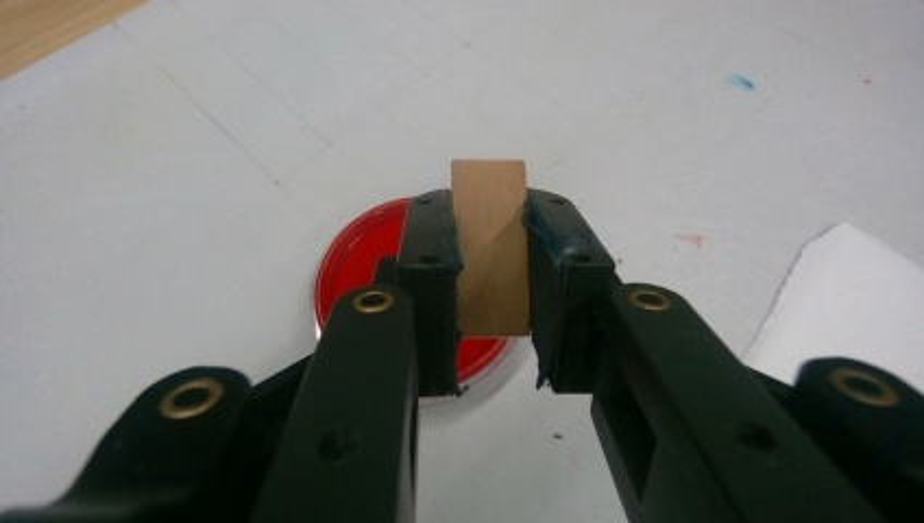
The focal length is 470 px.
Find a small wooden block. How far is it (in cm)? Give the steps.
Location: (491, 247)
Edge pixels: (488, 159), (492, 335)
Apparent span = sqrt((492 - 488)^2 + (335 - 159)^2) = 176 px
True span: about 3.9 cm
Depth = focal length * true span / apparent span = 470 * 3.9 / 176 = 10.4 cm
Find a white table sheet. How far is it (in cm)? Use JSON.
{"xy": [197, 164], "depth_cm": 21.8}
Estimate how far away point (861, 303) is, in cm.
18.3
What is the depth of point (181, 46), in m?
0.250
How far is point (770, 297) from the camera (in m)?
0.185
